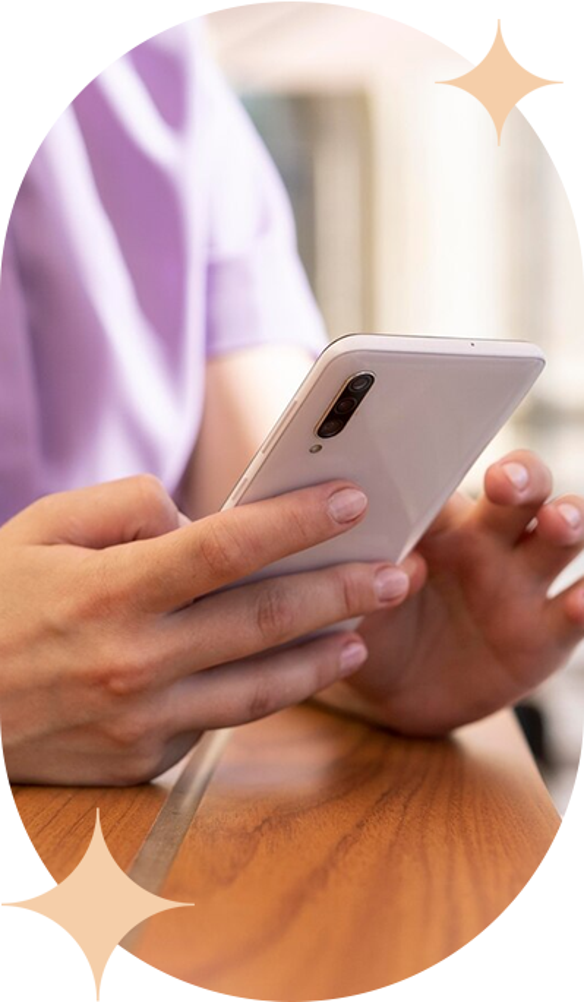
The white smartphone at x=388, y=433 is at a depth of 25.5 inches.
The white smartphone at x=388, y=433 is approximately 2.6 inches in width.
